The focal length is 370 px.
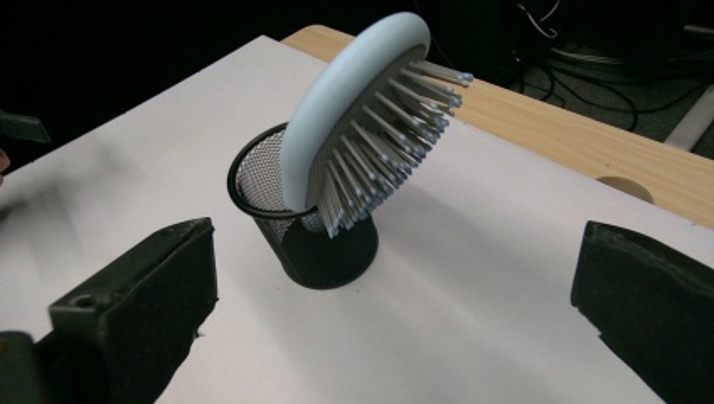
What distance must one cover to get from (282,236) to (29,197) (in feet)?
1.283

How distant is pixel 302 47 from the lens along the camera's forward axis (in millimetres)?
586

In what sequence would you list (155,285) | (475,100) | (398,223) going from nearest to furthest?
(155,285)
(398,223)
(475,100)

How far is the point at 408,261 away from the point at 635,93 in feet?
4.786

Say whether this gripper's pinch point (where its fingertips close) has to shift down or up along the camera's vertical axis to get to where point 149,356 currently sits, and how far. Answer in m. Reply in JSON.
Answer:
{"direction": "down", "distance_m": 0.019}

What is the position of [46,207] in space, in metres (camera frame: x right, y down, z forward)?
(-0.356, 0.005, 0.418)

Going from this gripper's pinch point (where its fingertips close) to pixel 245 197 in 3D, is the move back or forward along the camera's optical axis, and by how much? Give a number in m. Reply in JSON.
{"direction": "forward", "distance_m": 0.129}

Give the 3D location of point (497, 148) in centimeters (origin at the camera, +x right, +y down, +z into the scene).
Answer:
(13.2, -5.0, 33.9)

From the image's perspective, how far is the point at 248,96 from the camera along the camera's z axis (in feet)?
1.595

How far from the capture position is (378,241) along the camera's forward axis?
0.299 metres

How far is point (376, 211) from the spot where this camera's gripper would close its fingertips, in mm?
208

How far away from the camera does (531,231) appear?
10.97 inches

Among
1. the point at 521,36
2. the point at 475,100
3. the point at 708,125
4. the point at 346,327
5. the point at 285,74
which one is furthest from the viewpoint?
the point at 521,36

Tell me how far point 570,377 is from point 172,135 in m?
0.474

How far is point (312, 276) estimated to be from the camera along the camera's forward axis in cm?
27.8

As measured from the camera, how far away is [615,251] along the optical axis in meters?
0.074

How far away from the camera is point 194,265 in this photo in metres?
0.077

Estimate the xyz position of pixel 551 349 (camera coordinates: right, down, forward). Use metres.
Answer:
(0.121, 0.091, 0.225)

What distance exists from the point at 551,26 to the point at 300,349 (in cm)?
154.1

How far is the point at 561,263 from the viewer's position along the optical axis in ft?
0.847

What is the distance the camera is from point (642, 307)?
2.76 inches

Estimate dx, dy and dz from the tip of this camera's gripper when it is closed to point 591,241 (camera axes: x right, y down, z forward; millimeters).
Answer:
(43, 0, -33)

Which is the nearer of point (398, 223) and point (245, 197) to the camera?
point (245, 197)

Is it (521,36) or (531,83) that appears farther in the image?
(531,83)

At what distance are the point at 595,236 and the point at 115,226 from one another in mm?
422

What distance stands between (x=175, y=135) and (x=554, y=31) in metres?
1.429

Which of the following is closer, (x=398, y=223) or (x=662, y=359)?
(x=662, y=359)
